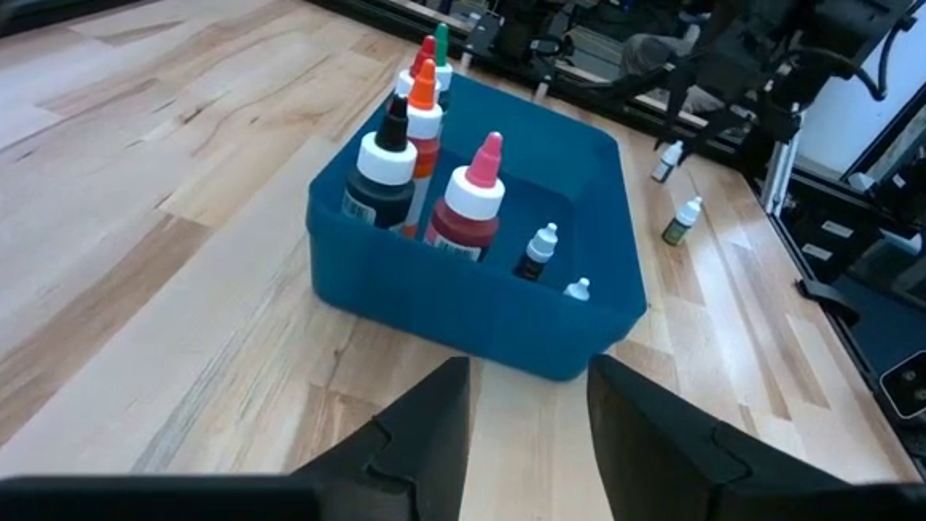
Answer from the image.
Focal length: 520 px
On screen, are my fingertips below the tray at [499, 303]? yes
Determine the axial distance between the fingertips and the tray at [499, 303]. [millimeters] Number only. 160
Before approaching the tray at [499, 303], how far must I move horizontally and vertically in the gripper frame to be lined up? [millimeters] left: 4; down: 44
